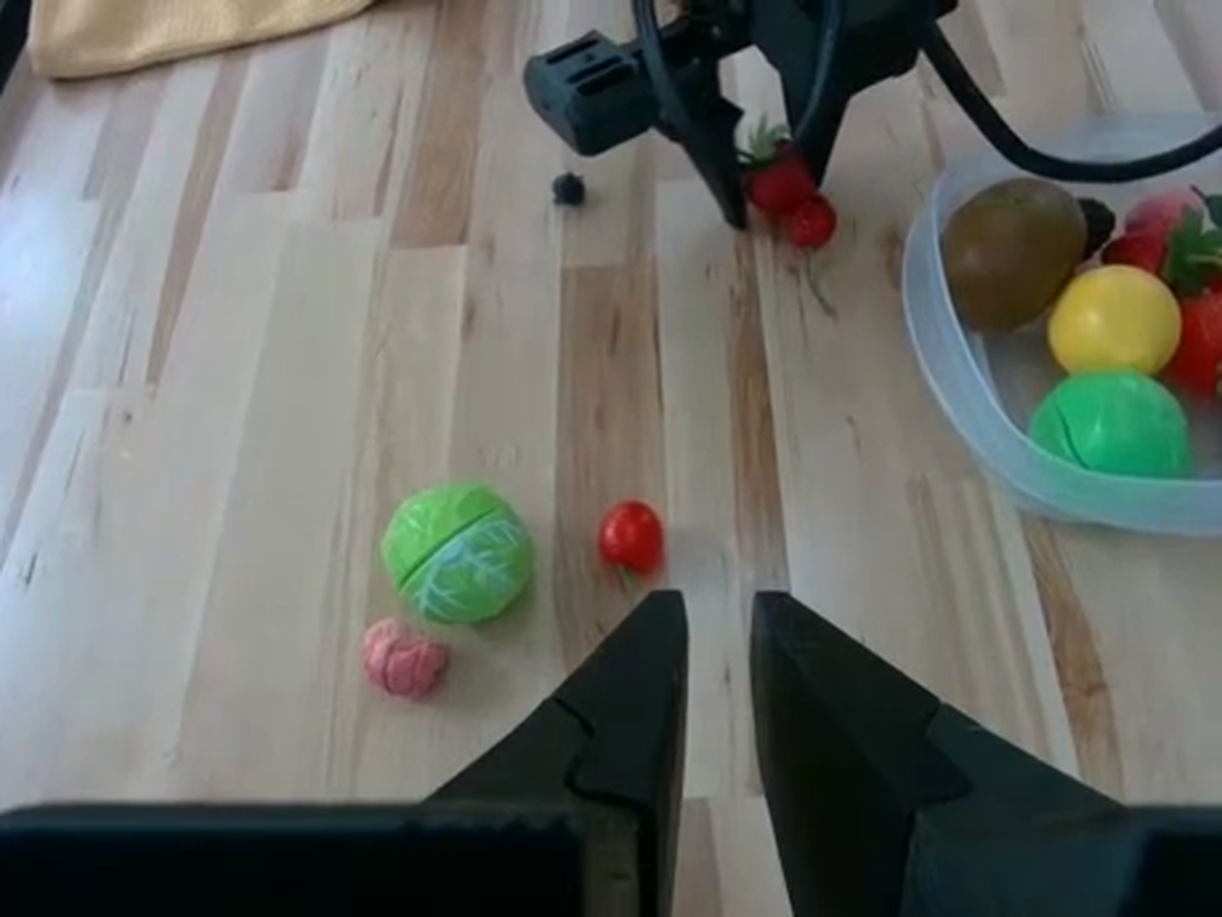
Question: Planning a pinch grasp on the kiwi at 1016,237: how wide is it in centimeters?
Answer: 5.1

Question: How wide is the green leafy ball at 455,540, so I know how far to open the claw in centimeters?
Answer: 4.6

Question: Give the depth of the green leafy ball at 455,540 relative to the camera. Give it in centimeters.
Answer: 28.0

